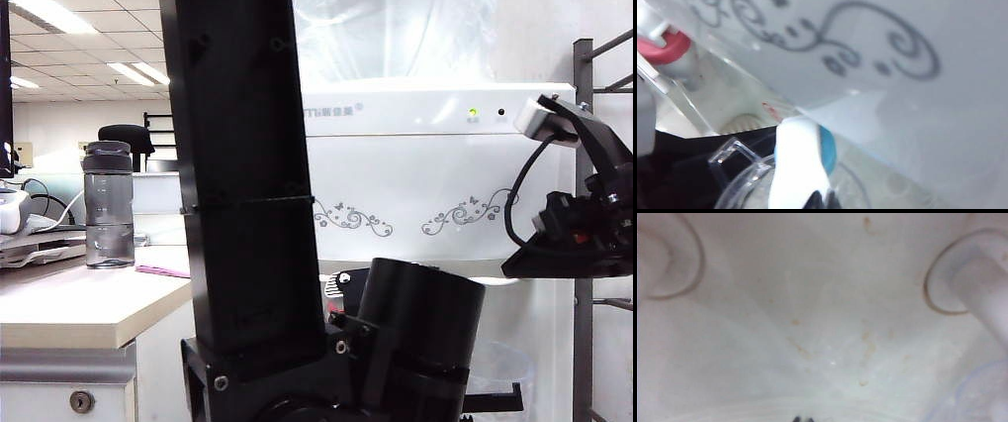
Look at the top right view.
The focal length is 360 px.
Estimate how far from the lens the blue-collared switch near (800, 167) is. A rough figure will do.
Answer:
The blue-collared switch near (800, 167) has a depth from the camera of 5 inches.
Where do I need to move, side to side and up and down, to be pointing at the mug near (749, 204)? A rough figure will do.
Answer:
The alignment correction needed for the mug near (749, 204) in the tool frame is 2 inches to the left and 4 inches down.
